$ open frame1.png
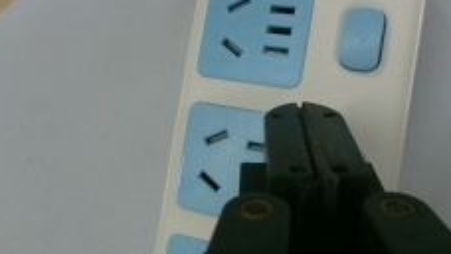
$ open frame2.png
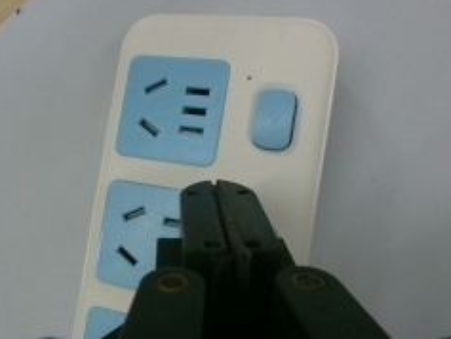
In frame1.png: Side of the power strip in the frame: right.
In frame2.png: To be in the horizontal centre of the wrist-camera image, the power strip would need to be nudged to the left.
